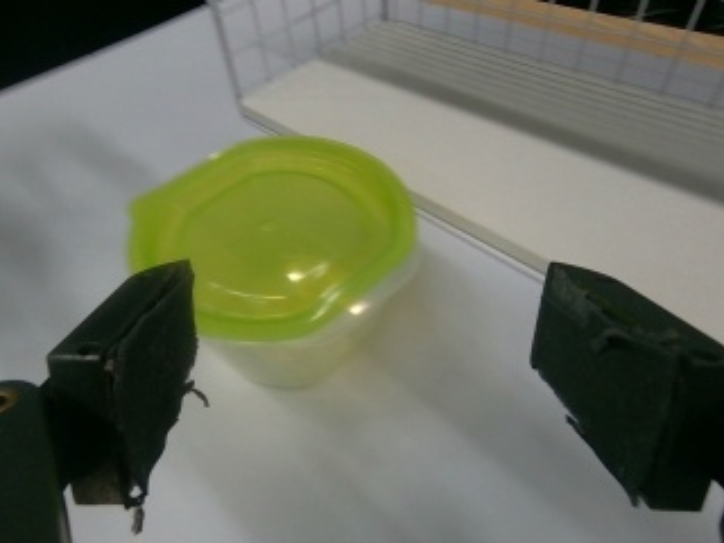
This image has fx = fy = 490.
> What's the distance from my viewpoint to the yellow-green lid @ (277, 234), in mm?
~182 mm.
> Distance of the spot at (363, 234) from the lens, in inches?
~7.0 in.
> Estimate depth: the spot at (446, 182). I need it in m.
~0.262 m.
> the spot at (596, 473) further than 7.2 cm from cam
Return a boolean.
True
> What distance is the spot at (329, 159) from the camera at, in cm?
~20.0 cm.
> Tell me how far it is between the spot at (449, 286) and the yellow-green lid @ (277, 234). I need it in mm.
~92 mm.
